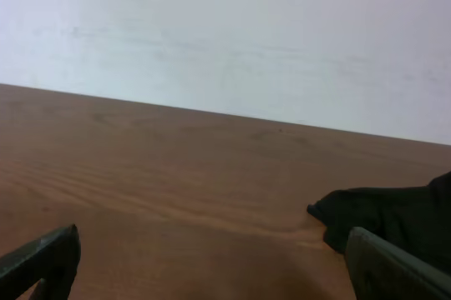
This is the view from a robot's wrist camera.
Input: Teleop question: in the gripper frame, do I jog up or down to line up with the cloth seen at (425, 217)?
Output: down
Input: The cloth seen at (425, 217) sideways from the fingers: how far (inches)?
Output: right by 10.4 inches
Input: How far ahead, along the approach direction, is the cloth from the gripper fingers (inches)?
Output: about 7.8 inches
